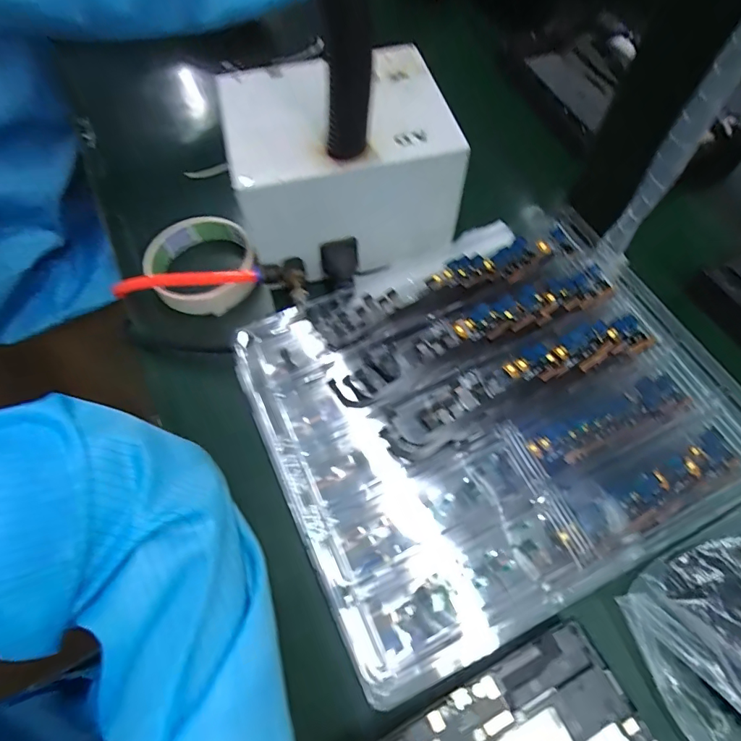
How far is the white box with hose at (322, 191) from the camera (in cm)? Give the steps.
Edge pixels: (231, 185), (467, 142)
Physical size ≈ 18.2 cm
Size in the image = √((467 − 231)² + (185 − 142)²) = 240 px
Focal length ≈ 450 px
Distance from the camera = focal length × physical size / size in the image = 450 × 18.2 / 240 = 34.1 cm
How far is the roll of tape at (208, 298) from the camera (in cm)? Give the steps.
Edge pixels: (141, 264), (255, 264)
Physical size ≈ 9.4 cm
Size in the image = 255 − 141 = 114 px
Distance from the camera = focal length × physical size / size in the image = 450 × 9.4 / 114 = 37.1 cm
